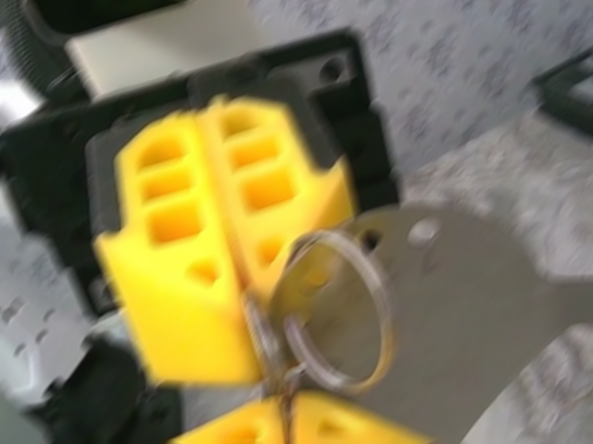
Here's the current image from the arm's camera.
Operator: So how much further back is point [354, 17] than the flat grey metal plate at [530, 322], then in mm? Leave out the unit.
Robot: 599
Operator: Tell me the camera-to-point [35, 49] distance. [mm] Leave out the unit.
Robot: 228
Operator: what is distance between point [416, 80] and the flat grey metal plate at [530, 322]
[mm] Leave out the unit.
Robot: 690
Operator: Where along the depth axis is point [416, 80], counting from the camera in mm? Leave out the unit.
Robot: 781
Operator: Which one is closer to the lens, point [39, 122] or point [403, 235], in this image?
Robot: point [403, 235]
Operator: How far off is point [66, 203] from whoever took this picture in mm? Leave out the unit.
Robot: 163
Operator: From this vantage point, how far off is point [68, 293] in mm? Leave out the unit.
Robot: 807
